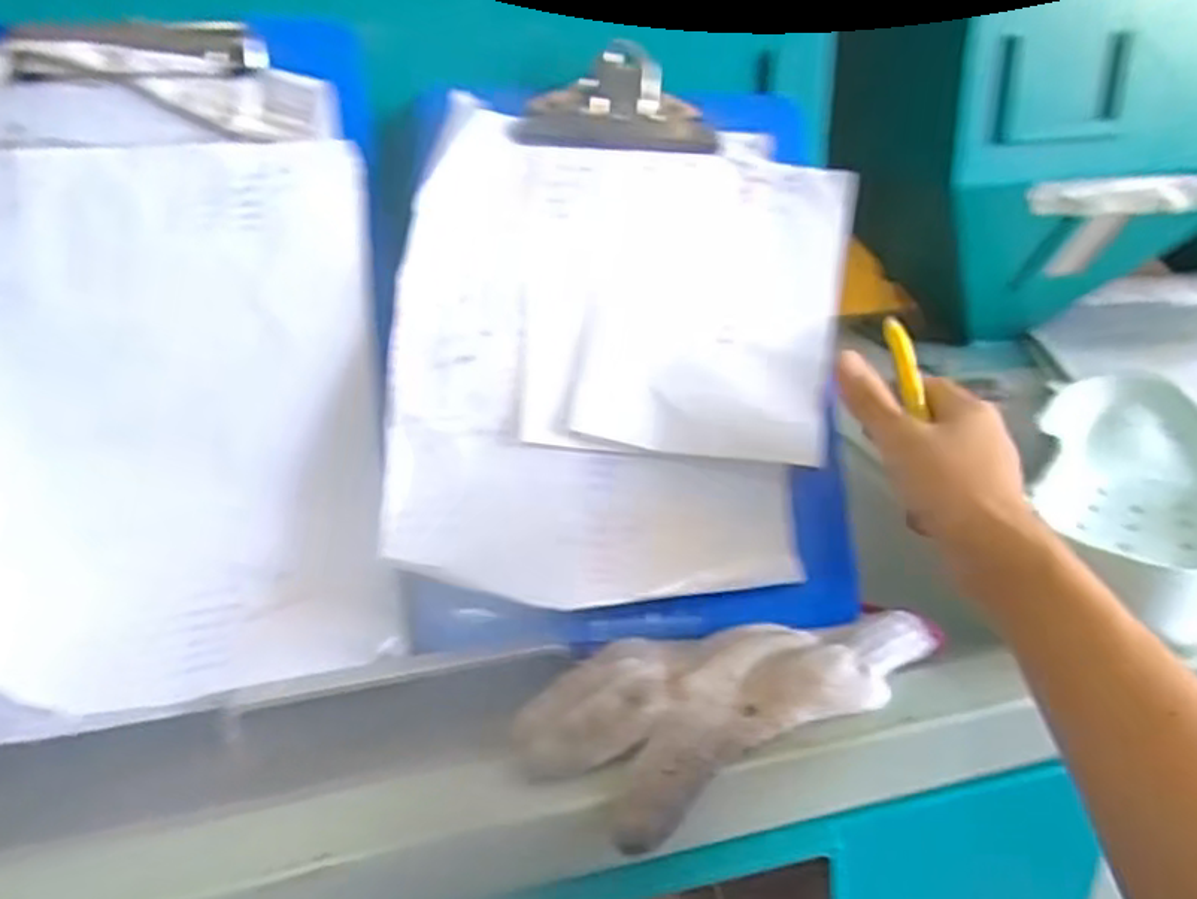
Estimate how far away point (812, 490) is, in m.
0.504
